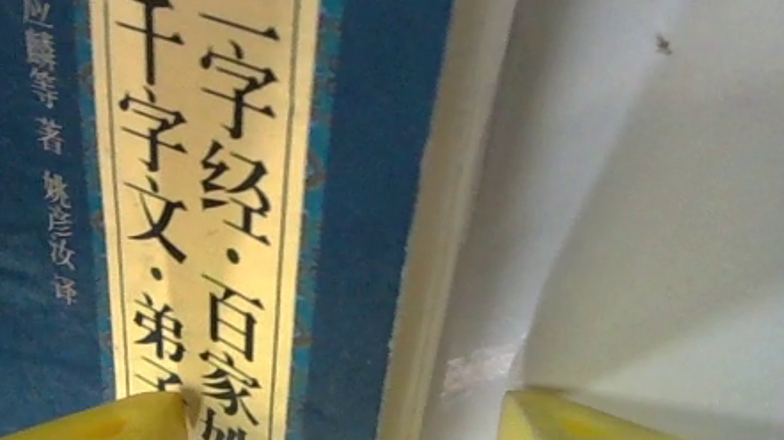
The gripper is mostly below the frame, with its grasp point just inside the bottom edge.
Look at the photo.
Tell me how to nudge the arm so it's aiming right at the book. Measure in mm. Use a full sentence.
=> The lateral and vertical move bringing the gripper in line with the book is 24 millimetres to the left and 50 millimetres up.
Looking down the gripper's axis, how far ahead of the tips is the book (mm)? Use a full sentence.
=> Measured along the approach axis, the fingertips are short of the book by 8 millimetres.
